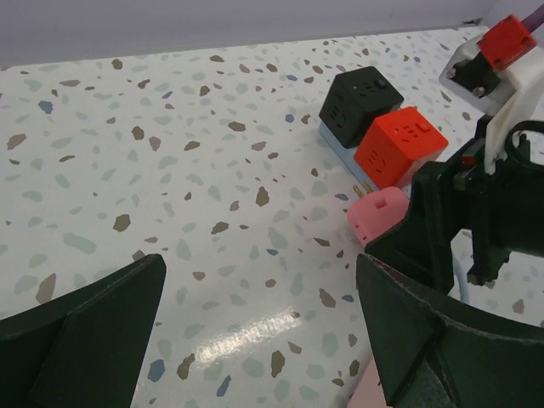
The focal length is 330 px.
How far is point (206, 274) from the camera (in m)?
0.301
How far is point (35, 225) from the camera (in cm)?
29.3
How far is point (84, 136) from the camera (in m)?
0.351
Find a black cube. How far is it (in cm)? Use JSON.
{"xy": [361, 95], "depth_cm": 34.4}
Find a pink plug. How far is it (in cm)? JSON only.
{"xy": [380, 210], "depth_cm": 31.0}
